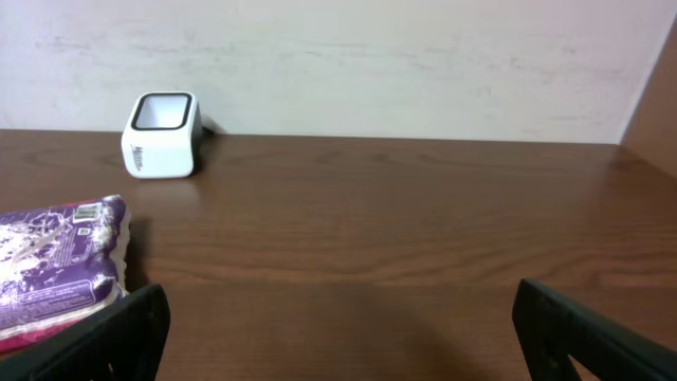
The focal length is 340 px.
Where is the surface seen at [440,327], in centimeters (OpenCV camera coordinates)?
(8.6, 11.3, 28.0)

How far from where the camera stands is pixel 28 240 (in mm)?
261

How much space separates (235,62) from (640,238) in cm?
59.3

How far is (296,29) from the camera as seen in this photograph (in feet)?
1.72

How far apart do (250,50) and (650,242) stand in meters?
0.58

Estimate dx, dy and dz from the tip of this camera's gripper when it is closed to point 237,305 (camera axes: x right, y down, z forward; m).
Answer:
(-0.084, 0.065, 0.199)

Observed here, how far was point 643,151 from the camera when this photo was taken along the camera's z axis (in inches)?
22.81

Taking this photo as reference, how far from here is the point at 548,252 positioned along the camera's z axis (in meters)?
0.36

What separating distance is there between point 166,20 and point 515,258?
0.57 m

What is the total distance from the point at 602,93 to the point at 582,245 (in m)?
0.36

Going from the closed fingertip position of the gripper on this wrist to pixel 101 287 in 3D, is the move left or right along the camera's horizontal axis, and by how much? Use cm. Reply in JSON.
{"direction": "left", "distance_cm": 16.8}

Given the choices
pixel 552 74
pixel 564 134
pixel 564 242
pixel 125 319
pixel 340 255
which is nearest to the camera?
pixel 125 319

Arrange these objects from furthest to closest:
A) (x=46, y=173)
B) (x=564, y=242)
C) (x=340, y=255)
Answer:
(x=46, y=173), (x=564, y=242), (x=340, y=255)

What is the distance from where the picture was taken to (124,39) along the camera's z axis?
0.53m

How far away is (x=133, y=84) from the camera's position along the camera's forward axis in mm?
561

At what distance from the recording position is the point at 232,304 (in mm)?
294

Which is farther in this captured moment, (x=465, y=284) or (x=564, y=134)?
(x=564, y=134)

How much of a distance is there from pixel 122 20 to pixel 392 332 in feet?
1.88

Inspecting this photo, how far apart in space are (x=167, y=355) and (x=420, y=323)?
198mm

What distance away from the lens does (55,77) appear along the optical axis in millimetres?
555

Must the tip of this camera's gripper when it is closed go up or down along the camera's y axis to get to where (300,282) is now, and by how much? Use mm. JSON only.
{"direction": "down", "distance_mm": 51}

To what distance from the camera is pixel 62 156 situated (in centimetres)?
52.5

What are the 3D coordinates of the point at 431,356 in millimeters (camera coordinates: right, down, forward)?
(72, 126, 259)

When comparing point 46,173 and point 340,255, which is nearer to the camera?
point 340,255

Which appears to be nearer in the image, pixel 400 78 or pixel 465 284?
pixel 465 284

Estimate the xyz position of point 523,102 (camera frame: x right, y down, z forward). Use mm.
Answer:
(323, -150, 588)

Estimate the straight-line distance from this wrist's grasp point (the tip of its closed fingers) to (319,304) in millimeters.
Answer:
213
